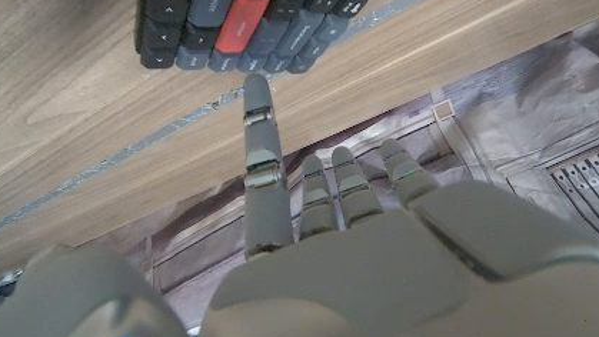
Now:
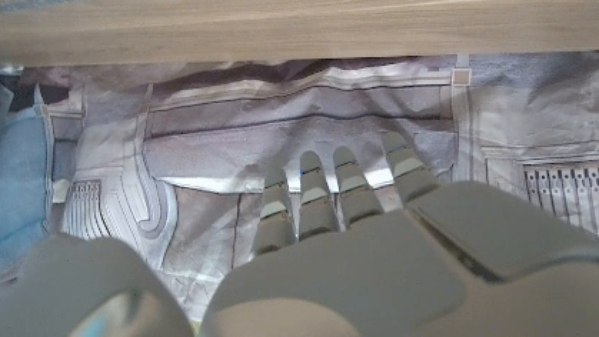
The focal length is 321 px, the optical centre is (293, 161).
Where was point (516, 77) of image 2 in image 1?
[495, 89]
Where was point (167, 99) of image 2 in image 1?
[168, 246]
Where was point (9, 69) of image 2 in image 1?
[8, 277]
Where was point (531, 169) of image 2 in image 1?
[556, 169]
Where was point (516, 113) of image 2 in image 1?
[512, 121]
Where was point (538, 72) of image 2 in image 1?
[513, 76]
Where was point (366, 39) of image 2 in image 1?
[340, 115]
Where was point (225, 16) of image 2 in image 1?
[199, 153]
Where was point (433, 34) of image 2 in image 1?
[401, 87]
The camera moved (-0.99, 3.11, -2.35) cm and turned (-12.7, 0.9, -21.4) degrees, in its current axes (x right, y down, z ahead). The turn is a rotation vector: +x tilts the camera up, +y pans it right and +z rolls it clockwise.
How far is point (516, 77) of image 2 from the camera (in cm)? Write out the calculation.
Same point in image 1: (495, 89)
Lens distortion: small, but non-square pixels can throw off triangulation
Depth ~ 48.0 cm
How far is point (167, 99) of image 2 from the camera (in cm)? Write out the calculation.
Same point in image 1: (168, 246)
Lens distortion: small, but non-square pixels can throw off triangulation
Depth ~ 61.6 cm
